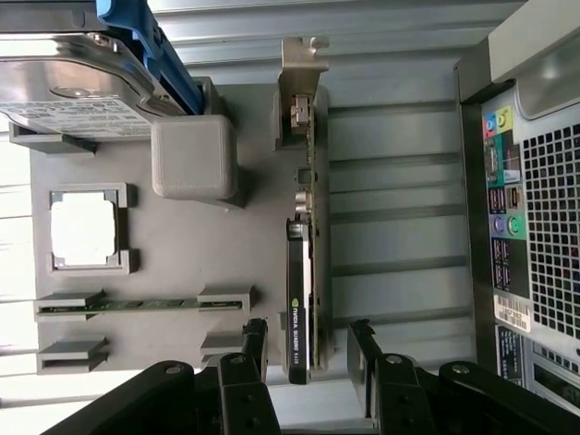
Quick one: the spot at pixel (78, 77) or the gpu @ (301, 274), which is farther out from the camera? the gpu @ (301, 274)
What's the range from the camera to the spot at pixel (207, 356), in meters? 0.254 m
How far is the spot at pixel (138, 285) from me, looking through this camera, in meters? 0.266 m
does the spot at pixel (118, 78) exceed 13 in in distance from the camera no
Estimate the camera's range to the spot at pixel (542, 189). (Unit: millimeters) 206 mm
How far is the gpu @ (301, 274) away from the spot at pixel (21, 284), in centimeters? 22.6 cm
